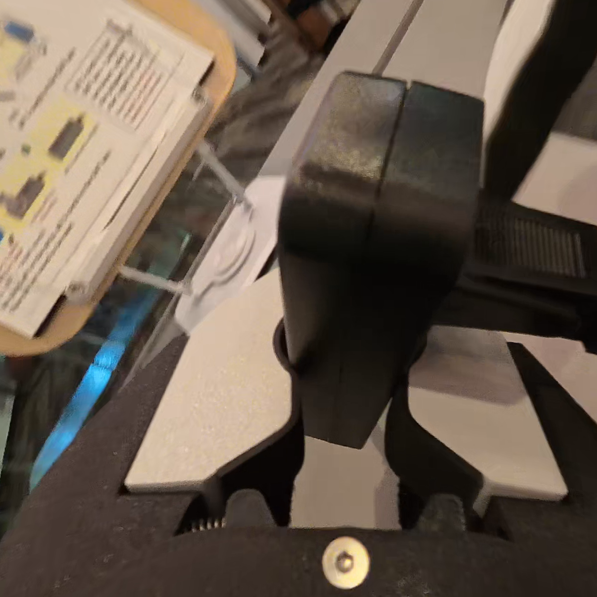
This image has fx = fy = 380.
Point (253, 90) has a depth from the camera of 376.4 cm.
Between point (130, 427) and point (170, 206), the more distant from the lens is point (170, 206).
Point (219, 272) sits 48.0 cm from the camera.
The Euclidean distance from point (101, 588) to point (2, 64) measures 40.6 cm.
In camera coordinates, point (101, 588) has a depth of 5.1 cm.
